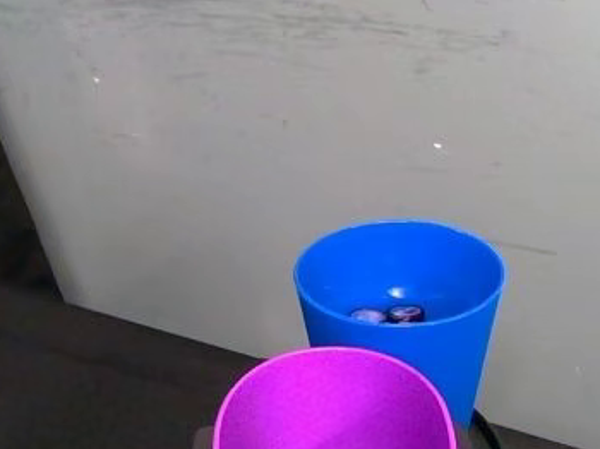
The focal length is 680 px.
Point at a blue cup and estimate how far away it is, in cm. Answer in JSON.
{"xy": [379, 264], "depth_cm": 24.1}
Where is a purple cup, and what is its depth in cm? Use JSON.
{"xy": [335, 436], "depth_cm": 16.5}
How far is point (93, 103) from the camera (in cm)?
81.1
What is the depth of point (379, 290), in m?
0.242
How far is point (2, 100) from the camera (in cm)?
89.5
